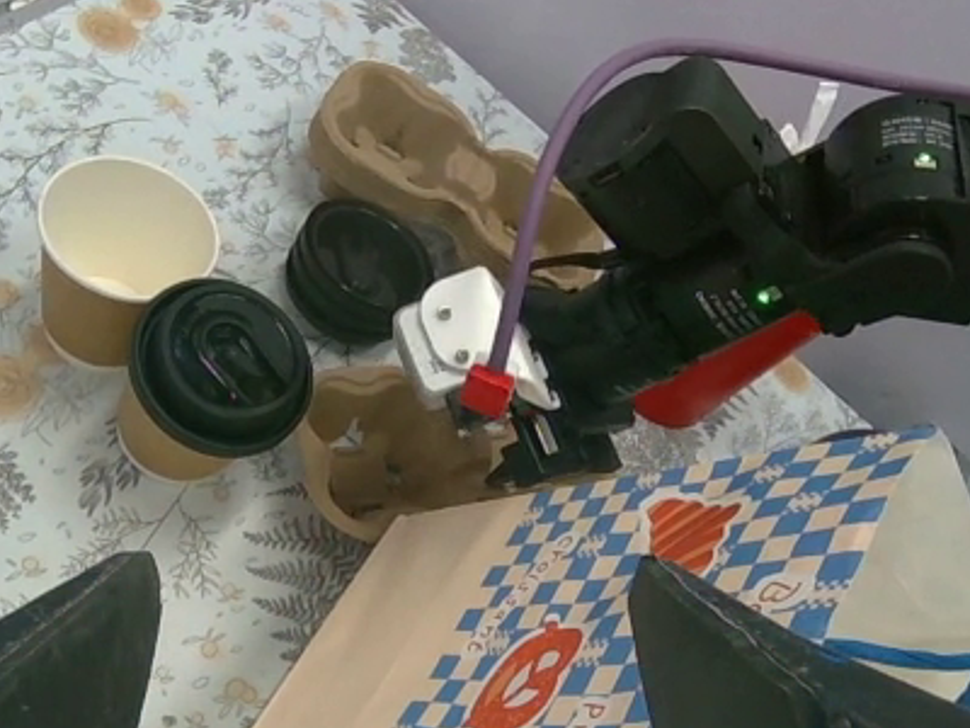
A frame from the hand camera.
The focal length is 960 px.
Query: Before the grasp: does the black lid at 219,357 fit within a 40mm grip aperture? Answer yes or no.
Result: no
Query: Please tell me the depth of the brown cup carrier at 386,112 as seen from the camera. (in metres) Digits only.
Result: 0.661
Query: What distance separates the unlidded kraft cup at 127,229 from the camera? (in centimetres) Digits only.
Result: 48.1
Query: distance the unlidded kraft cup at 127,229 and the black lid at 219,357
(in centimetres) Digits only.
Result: 10.1
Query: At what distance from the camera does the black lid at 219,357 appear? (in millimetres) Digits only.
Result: 436
